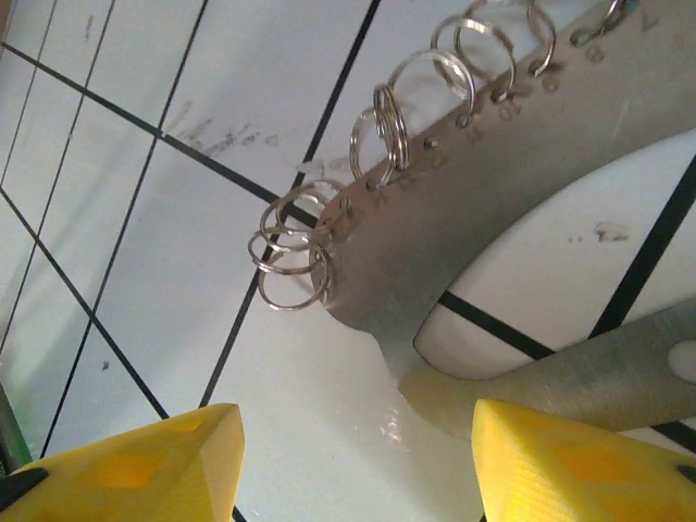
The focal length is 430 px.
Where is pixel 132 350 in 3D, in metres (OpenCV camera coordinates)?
(-0.098, 0.039, 0.194)

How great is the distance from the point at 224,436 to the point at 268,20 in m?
0.153

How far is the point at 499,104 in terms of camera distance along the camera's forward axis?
108mm

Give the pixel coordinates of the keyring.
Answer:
(511, 163)

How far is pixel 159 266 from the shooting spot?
189 millimetres

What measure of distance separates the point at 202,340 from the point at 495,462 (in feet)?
0.394

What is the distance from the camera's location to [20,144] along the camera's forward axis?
31.8 cm

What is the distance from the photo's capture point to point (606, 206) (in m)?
0.092

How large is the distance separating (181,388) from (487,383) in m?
0.123

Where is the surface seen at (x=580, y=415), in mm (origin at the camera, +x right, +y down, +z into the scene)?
(49, 32, 90)

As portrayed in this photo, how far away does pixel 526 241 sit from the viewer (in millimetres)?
100

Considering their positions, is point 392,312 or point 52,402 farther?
point 52,402

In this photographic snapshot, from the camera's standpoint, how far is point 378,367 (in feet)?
0.392

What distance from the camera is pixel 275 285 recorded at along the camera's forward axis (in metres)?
0.147

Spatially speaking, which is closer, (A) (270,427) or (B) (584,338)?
(B) (584,338)

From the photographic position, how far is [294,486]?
132 millimetres

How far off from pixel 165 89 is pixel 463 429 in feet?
0.645

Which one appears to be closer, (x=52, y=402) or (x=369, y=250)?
(x=369, y=250)
